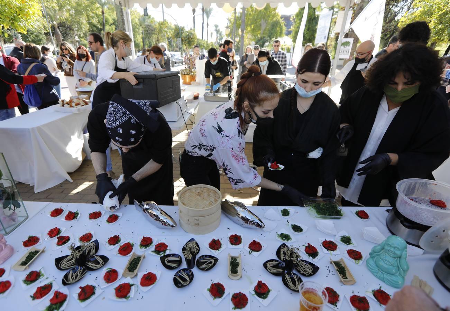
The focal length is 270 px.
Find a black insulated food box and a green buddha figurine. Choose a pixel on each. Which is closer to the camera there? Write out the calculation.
Black insulated food box: at (153, 87), depth: about 230.8 cm
Green buddha figurine: at (389, 261), depth: about 104.1 cm
Compare the depths: 104.1 < 230.8
Closer: green buddha figurine
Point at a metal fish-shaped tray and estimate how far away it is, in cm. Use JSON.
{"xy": [241, 215], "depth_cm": 127.5}
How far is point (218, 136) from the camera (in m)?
1.366
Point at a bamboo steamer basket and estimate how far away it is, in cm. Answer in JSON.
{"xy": [200, 209], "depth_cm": 118.2}
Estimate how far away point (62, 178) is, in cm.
281.9
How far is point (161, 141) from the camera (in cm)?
153.1
